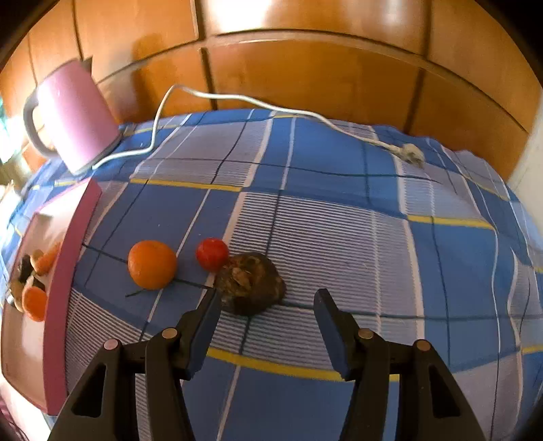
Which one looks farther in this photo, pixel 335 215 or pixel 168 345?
pixel 335 215

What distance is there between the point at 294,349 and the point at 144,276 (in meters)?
0.115

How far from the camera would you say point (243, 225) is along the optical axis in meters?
0.185

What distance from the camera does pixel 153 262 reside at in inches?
5.17

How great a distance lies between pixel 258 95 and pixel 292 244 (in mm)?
304

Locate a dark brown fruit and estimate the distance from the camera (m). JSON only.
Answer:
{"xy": [251, 282], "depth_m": 0.127}

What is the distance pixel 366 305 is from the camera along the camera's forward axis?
0.445ft

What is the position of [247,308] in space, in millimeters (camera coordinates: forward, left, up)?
(124, 12, -45)

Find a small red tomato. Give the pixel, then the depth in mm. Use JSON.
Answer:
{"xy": [212, 253], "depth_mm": 146}

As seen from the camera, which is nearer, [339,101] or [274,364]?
[274,364]

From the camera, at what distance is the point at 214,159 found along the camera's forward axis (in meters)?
0.244

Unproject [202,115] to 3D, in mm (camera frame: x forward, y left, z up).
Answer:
(325, 119, 223)

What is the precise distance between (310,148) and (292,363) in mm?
230

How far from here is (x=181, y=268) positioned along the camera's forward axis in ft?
0.529

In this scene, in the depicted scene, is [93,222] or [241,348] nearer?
[241,348]

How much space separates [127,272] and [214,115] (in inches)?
11.66

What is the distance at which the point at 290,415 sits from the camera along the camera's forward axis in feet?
0.307

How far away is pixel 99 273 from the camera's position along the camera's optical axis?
0.155m

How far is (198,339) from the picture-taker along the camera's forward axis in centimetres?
7.4
